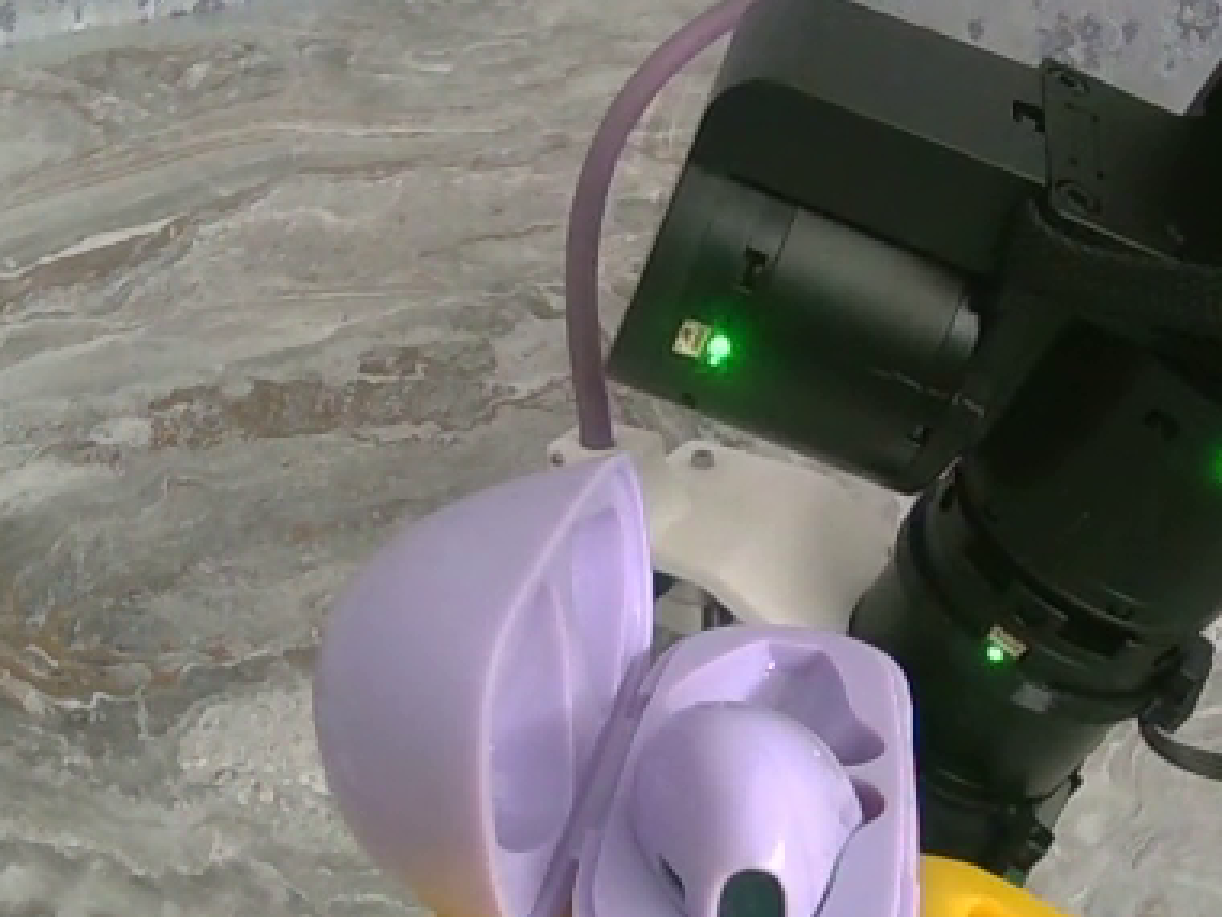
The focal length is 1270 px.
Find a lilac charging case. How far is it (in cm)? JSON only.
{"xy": [490, 686], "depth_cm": 6.6}
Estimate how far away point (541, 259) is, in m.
0.505
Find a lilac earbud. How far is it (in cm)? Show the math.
Pixel: (747, 812)
Edges: (634, 769), (835, 870)
Span in the image = √((835 - 634)² + (870 - 769)²) = 225 px
Physical span ≈ 1.3 cm
Depth = focal length × physical span / span in the image = 1270 × 1.3 / 225 = 7.3 cm
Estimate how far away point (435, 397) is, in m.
0.436
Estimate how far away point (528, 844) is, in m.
0.072
